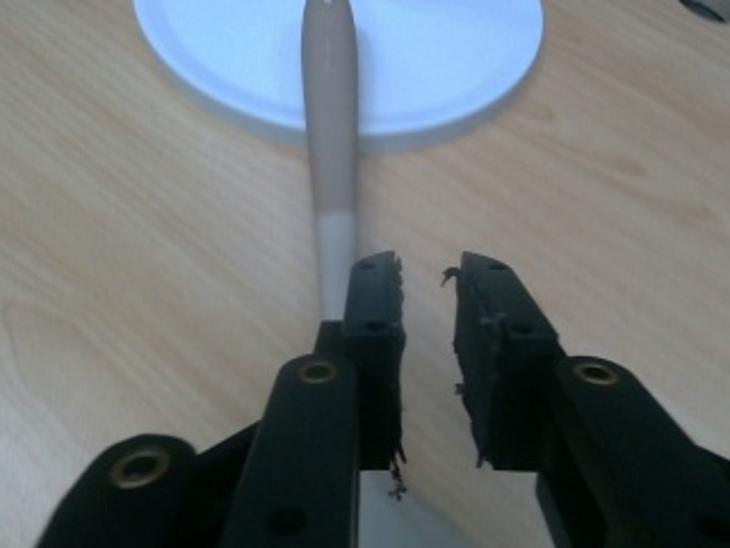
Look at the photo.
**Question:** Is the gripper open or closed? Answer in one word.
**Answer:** Open

**Question:** Could you estimate how far point (35, 236) is from the camera, in m? Leave out the unit.
**Answer:** 0.188

**Question:** Depth comparison between point (576, 53) and point (204, 167): which is farther?
**Answer:** point (576, 53)

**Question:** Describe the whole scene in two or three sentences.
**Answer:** A black gripper reaches in from the bottom of the photo over a light wood-grain surface, with a gap between its two worn-looking fingers. A utensil with a beige and whitish handle lies just left of the gap, its upper end resting over a white disc-like object. A small part of something dark and grey shows in the top right corner.

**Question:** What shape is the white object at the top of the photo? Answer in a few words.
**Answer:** Flat and round

**Question:** If I'm looking through this camera, how far away is point (386, 396), in m? Leave out the unit.
**Answer:** 0.077

